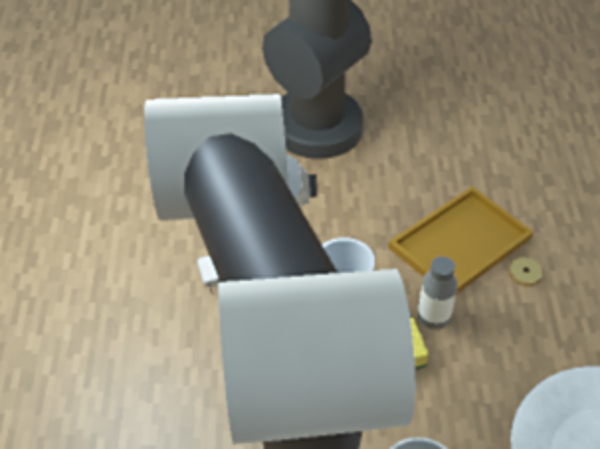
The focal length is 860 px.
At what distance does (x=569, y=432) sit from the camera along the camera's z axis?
1008 millimetres

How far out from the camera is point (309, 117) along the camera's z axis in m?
1.33

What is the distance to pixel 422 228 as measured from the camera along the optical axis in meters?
1.25

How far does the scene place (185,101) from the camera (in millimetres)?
630

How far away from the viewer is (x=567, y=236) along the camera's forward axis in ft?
4.06

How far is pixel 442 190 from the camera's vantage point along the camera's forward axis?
4.277 ft

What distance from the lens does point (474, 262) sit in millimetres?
1201

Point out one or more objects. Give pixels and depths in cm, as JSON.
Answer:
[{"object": "bottle", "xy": [438, 293], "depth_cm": 107.1}, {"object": "plate", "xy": [599, 448], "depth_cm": 99.2}, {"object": "tray", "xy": [462, 236], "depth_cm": 123.5}]
